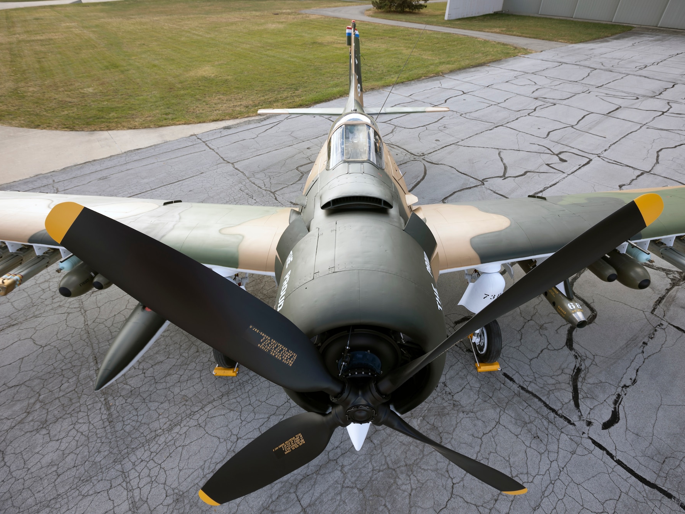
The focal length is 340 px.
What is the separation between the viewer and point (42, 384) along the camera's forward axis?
451 cm

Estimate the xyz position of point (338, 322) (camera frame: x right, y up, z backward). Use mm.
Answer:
(-27, -487, -2493)

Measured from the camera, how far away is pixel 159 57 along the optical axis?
63.5ft

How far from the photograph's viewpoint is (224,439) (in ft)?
12.7

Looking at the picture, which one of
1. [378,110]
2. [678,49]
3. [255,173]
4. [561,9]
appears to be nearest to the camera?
[255,173]

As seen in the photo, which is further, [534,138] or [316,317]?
[534,138]

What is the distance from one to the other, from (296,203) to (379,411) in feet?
9.10

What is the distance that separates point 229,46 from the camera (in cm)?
2107

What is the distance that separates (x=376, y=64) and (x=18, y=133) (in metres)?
14.4

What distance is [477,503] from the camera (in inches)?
128

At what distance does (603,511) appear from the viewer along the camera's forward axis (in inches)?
122

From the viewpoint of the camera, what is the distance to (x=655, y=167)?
8.12m

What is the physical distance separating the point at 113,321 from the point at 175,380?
1.66 m

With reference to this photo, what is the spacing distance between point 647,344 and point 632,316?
528mm

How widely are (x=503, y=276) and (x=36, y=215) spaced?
6905mm

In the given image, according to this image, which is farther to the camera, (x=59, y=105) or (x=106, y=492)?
(x=59, y=105)

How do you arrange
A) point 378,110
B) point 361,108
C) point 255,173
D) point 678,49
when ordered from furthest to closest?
point 678,49 → point 378,110 → point 255,173 → point 361,108

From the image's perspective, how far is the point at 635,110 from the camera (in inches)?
436

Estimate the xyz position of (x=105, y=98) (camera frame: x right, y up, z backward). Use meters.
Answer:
(-9.75, 6.55, -14.37)

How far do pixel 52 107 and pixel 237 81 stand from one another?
280 inches

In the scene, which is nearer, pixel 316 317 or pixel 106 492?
pixel 316 317

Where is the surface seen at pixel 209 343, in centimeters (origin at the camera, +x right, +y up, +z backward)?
(-87, -57, -225)

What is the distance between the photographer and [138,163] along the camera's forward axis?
9.72 metres
